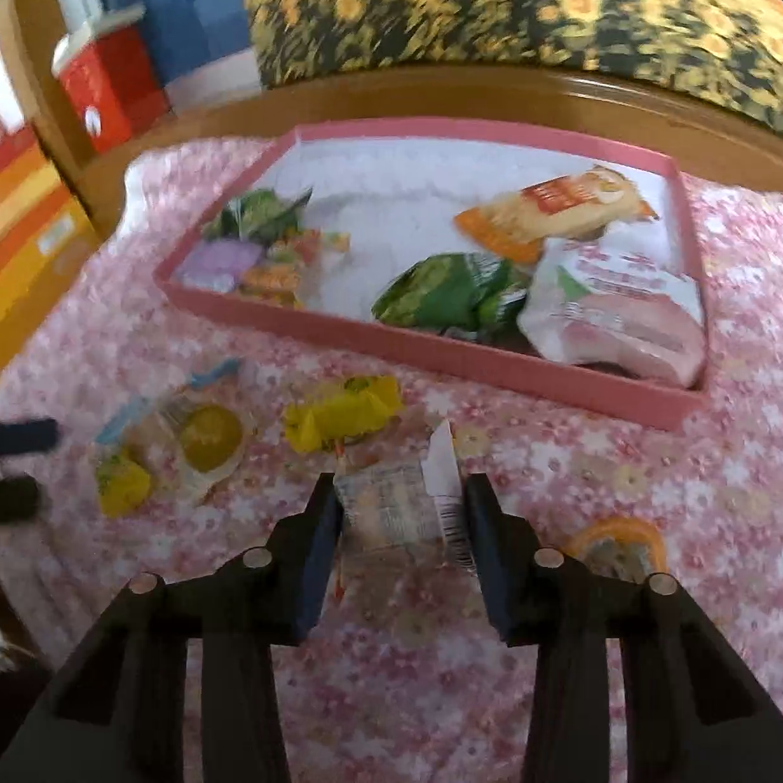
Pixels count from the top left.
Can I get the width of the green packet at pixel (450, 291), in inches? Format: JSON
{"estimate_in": 2.0}

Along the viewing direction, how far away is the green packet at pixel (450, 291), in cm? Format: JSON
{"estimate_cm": 13.9}

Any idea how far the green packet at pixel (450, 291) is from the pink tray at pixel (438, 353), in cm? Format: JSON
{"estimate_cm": 2.3}

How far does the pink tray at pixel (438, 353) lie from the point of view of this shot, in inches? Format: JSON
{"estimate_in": 5.6}

